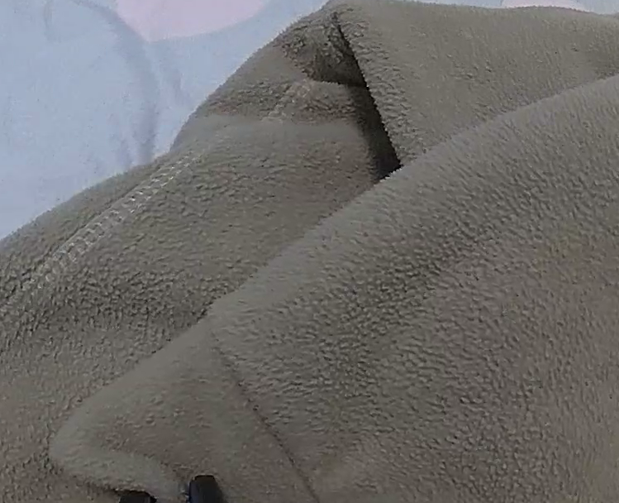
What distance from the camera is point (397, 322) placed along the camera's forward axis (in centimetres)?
12.9

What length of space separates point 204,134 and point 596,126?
11.4 centimetres

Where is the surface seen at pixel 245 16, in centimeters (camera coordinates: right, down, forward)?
(-2.4, -10.4, 25.9)

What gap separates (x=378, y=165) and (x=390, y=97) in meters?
0.02

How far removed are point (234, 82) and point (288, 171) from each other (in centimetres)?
4.6

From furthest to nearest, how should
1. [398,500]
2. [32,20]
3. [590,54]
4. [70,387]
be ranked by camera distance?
[32,20] > [590,54] > [70,387] > [398,500]

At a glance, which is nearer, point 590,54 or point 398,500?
point 398,500

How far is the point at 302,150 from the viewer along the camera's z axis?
0.583 ft

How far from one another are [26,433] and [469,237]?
0.381 feet

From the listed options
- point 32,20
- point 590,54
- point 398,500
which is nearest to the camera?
point 398,500

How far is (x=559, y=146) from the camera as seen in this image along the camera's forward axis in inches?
5.50

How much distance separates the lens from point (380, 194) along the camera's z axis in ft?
0.45

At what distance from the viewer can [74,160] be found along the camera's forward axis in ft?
0.71

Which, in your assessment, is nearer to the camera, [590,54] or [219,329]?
[219,329]

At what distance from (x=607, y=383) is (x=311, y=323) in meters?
0.07

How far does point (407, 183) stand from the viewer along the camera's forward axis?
13.7cm

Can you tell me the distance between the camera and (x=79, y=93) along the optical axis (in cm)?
23.2

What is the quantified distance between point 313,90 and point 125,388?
0.11m

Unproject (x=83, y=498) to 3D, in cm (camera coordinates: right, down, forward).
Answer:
(-5.3, 5.9, 13.2)

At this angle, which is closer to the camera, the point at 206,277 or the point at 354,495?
the point at 354,495

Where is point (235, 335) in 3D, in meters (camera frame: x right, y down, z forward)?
(-0.016, 0.018, 0.134)

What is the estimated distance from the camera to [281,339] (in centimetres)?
13.1

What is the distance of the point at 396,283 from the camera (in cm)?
13.0
